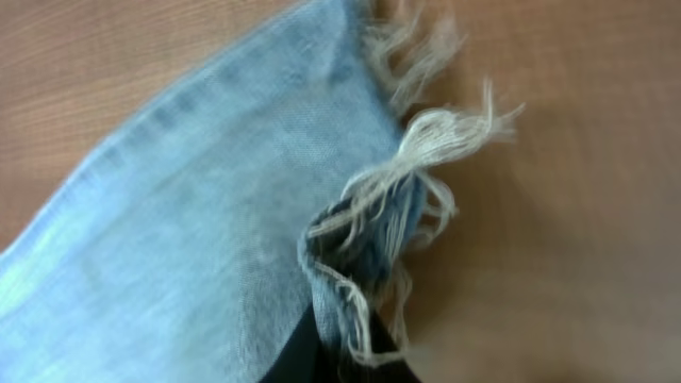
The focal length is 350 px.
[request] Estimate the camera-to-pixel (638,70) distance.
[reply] about 7.8 cm
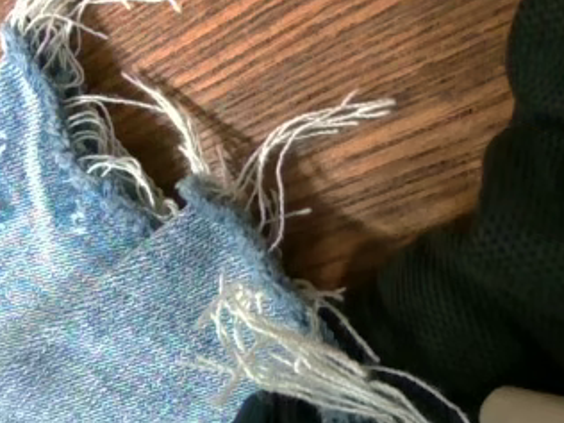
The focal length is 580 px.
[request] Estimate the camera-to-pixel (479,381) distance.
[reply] about 7.6 cm
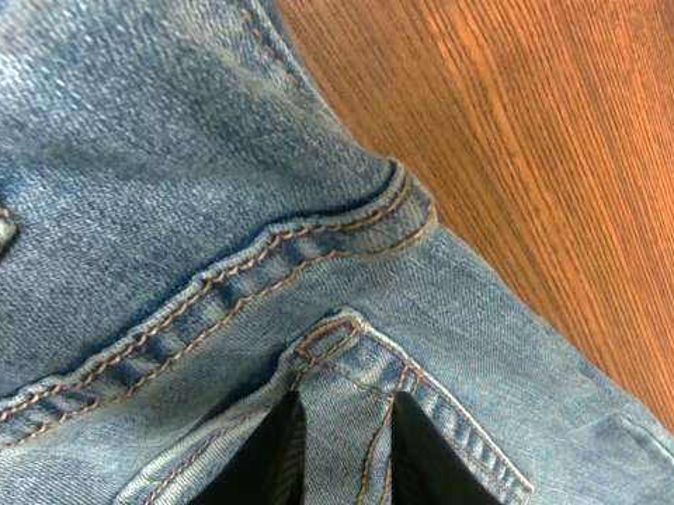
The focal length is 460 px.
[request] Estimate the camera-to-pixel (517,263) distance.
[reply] about 16.5 cm
